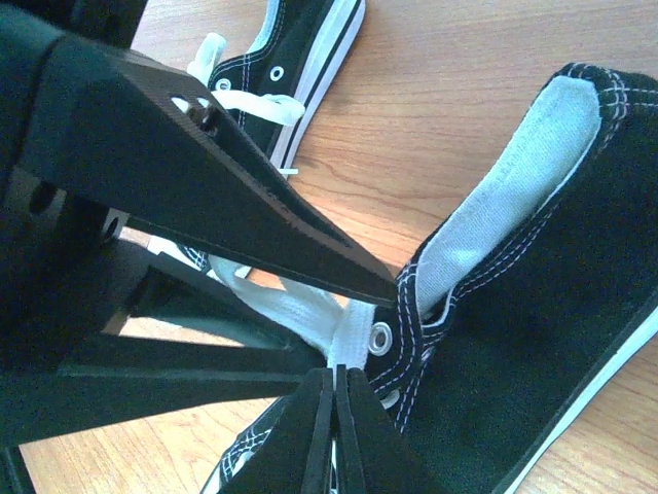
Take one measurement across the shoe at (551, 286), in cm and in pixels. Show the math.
Actual span: about 6.7 cm
Endpoints: (458, 209), (633, 354)
Span in pixels = sqrt((633 - 458)^2 + (354 - 209)^2) = 227 px
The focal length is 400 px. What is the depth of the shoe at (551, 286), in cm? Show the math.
Depth = focal length * actual span / span in pixels = 400 * 6.7 / 227 = 11.8 cm
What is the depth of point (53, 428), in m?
0.078
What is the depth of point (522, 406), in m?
0.124
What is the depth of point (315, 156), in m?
0.249
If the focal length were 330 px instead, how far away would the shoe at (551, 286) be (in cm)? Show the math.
Depth = focal length * actual span / span in pixels = 330 * 6.7 / 227 = 9.7 cm
